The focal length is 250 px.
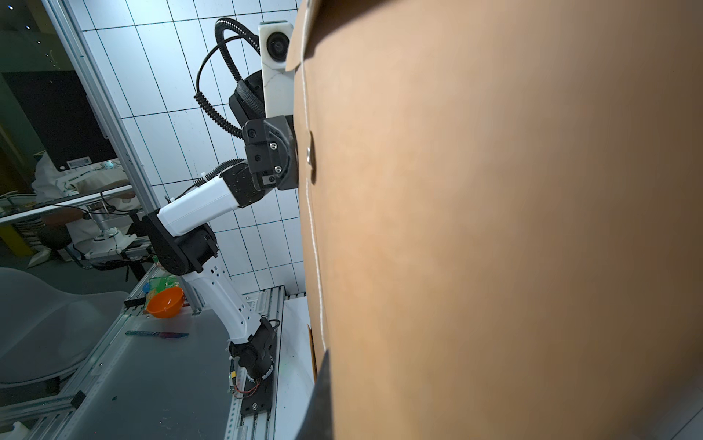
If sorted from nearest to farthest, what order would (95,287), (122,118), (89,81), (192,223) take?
(192,223) → (89,81) → (122,118) → (95,287)

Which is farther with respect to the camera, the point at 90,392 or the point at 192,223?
the point at 90,392

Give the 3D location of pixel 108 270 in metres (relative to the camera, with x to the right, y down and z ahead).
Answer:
(-1.310, 0.254, 1.269)

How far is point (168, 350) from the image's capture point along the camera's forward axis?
717mm

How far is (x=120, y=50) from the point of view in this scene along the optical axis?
21.22 inches

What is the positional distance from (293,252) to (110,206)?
1.926ft

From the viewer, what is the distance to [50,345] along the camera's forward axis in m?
0.763

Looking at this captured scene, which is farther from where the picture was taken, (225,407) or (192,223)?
(225,407)

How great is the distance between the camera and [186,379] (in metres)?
0.640

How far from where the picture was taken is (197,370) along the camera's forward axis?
2.161 feet

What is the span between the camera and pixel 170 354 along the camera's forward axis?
0.707 meters

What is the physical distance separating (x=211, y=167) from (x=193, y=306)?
0.466 metres

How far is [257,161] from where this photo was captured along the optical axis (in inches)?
10.04

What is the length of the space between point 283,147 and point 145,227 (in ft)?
1.137

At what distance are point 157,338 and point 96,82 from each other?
681 mm

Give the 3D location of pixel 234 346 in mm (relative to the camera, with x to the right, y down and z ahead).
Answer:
(-278, 279, 570)

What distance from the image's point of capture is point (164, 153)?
0.644 meters

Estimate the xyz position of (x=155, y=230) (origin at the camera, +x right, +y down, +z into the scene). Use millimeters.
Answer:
(-332, 16, 402)

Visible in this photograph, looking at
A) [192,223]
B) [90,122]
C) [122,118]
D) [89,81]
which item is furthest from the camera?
[90,122]

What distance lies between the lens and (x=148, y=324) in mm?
807

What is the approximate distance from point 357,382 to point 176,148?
77.7 cm

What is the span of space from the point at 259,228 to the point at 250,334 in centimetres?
33.7
